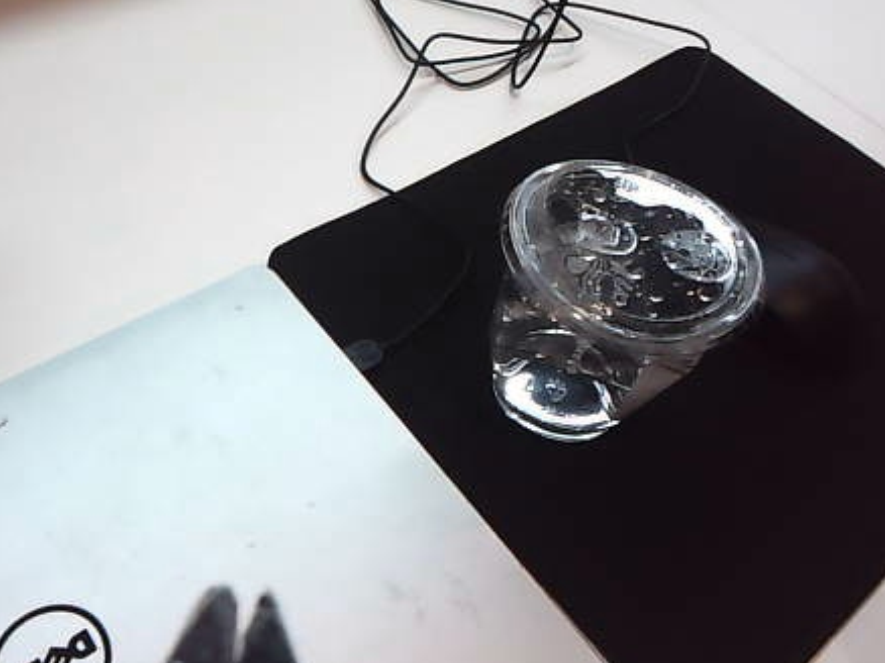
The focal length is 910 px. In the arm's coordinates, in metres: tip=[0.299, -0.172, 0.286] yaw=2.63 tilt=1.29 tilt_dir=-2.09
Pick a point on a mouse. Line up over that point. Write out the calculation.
Mouse: pixel (811, 308)
Spot straight below the gripper: below the picture
Offset right in the picture: about 0.251 m
Offset up in the picture: about 0.264 m
Picture right, in the arm's axes = (cos(yaw), sin(yaw)) = (cos(2.63), sin(2.63)) = (-0.872, 0.490)
Picture up, in the arm's axes = (-sin(yaw), cos(yaw)) = (-0.490, -0.872)
Move = offset right * picture right + offset up * picture up = 0.251 * (-0.872, 0.490) + 0.264 * (-0.490, -0.872) = (-0.348, -0.107) m
Goal = tip + move = (0.299, -0.172) + (-0.348, -0.107) = (-0.049, -0.279) m
Length of the move = sqrt((-0.348)^2 + (-0.107)^2) = 0.364 m
Lined up to begin with (within 0.02 m)? 0.364 >= 0.02, so no
